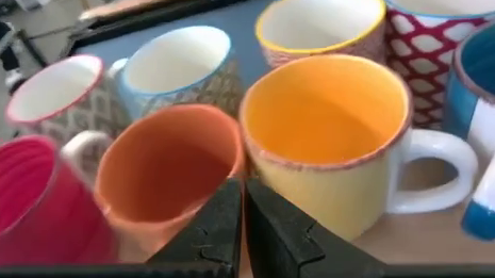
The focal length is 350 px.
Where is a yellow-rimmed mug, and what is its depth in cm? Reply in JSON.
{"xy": [325, 20], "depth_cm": 24.3}
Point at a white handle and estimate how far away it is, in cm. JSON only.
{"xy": [433, 144], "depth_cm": 16.7}
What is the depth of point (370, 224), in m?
0.22
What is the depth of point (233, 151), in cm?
21.2
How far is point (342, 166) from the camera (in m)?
0.16
